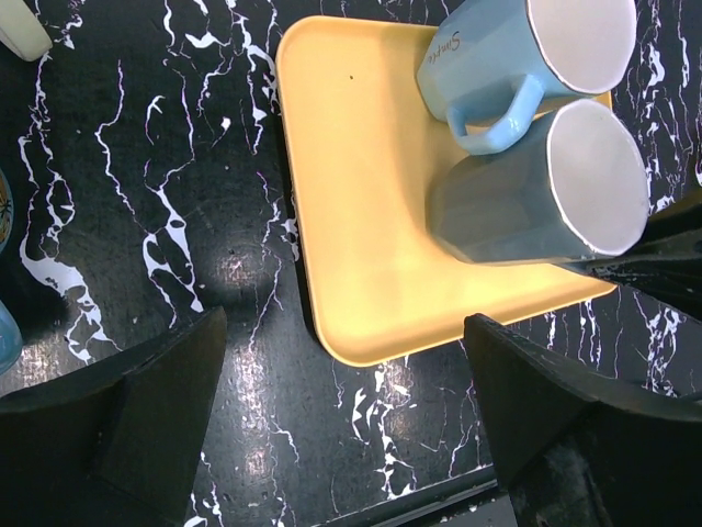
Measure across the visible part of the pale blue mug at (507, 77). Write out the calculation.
Physical size ~ 12.3 cm
Opposite edges: (417, 77), (622, 77)
Size in the image = 622 - 417 = 205 px
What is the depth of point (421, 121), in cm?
30.5
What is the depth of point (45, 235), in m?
0.212
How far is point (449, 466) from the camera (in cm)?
32.2
